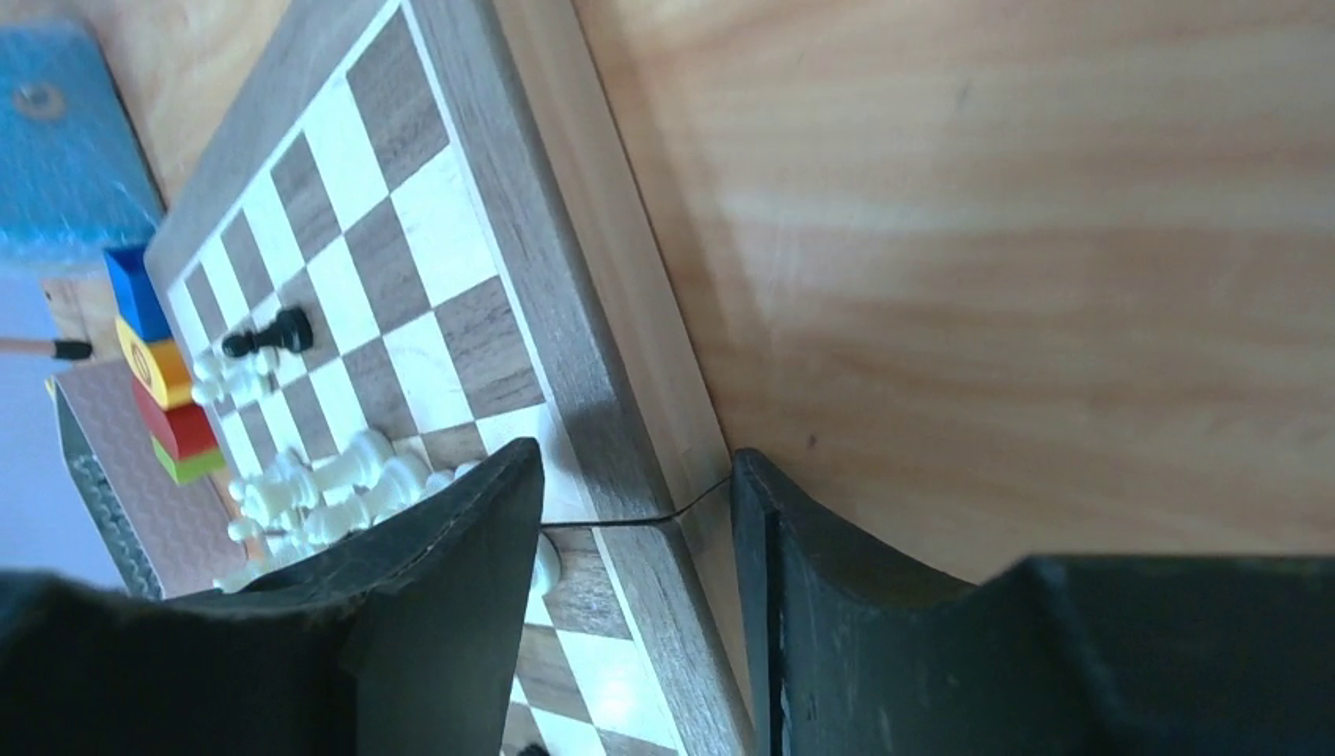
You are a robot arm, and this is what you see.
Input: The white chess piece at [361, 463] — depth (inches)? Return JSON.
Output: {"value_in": 8.4}
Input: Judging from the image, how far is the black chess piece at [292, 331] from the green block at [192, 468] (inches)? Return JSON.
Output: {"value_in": 9.3}
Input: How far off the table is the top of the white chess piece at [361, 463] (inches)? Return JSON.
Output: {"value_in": 1.4}
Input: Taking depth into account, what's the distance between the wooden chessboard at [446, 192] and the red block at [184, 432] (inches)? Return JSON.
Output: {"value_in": 11.9}
